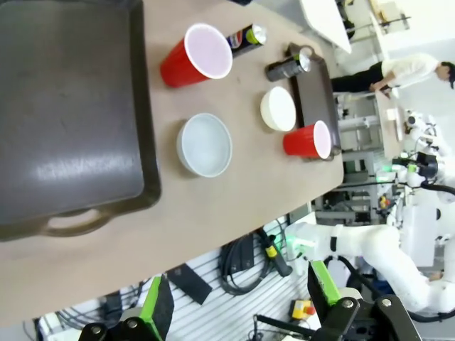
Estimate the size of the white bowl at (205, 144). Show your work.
True size ~ 12.2 cm
Edge pixels: (204, 113), (204, 176)
Size in pixels = 176 - 113 = 63 px
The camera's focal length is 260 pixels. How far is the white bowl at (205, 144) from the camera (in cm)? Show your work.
Depth = focal length * true size / size in pixels = 260 * 12.2 / 63 = 50.3 cm
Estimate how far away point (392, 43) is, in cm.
273.4
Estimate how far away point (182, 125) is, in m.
0.495
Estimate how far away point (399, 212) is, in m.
2.023
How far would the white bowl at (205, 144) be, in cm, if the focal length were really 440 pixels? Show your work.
Depth = focal length * true size / size in pixels = 440 * 12.2 / 63 = 85.2 cm
